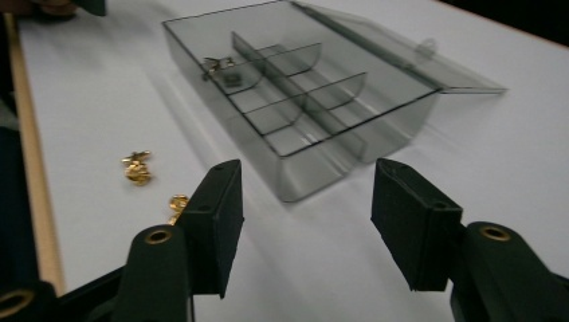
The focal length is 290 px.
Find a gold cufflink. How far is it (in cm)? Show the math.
Pixel: (137, 173)
Endpoints: (125, 169), (147, 168)
Apparent size = √((147 - 125)² + (169 - 168)²) = 22 px
True size ≈ 1.3 cm
Distance = focal length · true size / apparent size = 290 · 1.3 / 22 = 17.1 cm
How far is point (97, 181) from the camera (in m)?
0.179
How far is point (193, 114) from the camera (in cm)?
22.8
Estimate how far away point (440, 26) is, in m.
0.373
